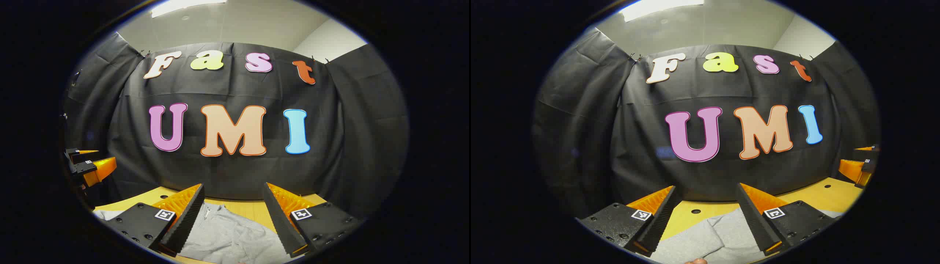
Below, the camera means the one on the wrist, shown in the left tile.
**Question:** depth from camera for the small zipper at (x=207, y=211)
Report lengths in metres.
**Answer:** The small zipper at (x=207, y=211) is at a depth of 0.447 m.

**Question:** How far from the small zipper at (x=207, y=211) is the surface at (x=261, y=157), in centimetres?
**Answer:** The Euclidean distance from the surface at (x=261, y=157) to the small zipper at (x=207, y=211) measures 44.5 cm.

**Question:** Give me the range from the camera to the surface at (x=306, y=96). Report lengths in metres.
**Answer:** The surface at (x=306, y=96) has a depth from the camera of 0.703 m.

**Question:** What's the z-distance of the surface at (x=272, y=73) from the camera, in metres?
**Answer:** Relative to the camera, the surface at (x=272, y=73) sits at a depth of 0.726 m.

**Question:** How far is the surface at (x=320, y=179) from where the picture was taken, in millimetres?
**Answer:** In camera coordinates, the surface at (x=320, y=179) has a depth of 592 mm.

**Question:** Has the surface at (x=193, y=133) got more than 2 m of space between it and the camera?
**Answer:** No

